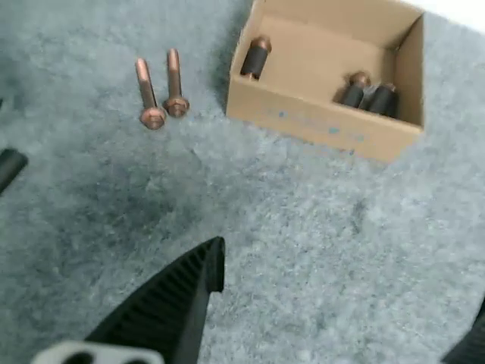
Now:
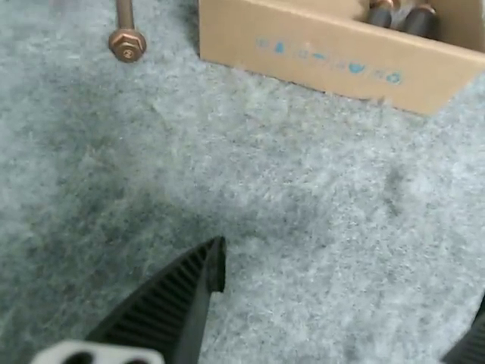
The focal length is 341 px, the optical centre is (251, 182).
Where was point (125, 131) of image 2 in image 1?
[174, 166]
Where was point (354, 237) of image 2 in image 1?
[327, 246]
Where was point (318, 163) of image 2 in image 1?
[305, 194]
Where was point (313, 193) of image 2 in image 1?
[300, 215]
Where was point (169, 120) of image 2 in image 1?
[203, 160]
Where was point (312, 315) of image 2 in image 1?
[295, 297]
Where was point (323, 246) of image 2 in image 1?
[306, 251]
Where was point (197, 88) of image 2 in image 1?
[223, 137]
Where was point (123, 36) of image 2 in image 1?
[175, 101]
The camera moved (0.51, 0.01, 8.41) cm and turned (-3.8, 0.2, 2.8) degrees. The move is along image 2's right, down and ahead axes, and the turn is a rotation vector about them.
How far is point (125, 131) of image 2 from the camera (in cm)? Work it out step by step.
In image 1: (174, 166)
Lens distortion: small
Corrected for the turn = (174, 166) rotated by (3.8, -0.2, -2.8) degrees = (171, 147)
Shift in x = 171 - 125 = 46 px
Pixels from centre = 171 - 251 = -80 px
Depth = (focal length * move right - pixels from centre * move ahead) / shift = (341 * 0.51 - (-80) * 8.41) / 46 = (173.91 - (-672.8)) / 46 = 846.71 / 46 = 18.4 cm
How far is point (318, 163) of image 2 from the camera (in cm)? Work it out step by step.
In image 1: (305, 194)
Lens distortion: small
Corrected for the turn = (305, 194) rotated by (3.8, -0.2, -2.8) degrees = (304, 169)
Shift in x = 304 - 318 = -14 px
Pixels from centre = 304 - 251 = 53 px
Depth = (focal length * move right - pixels from centre * move ahead) / shift = (341 * 0.51 - 53 * 8.41) / (-14) = (173.91 - 445.73) / (-14) = -271.82 / (-14) = 19.4 cm
